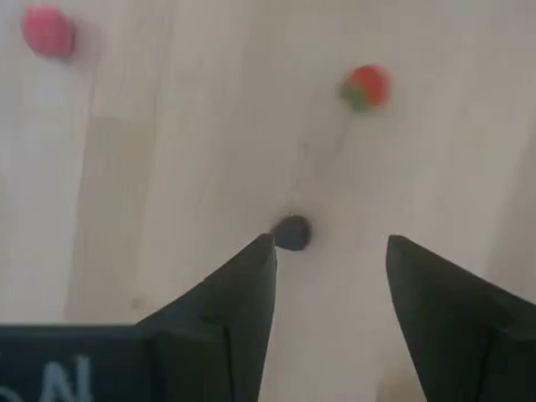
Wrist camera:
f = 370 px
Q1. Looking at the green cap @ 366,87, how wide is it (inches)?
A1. My estimate is 1.1 in.

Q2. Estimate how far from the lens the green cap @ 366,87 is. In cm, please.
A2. Estimated at 22.5 cm.

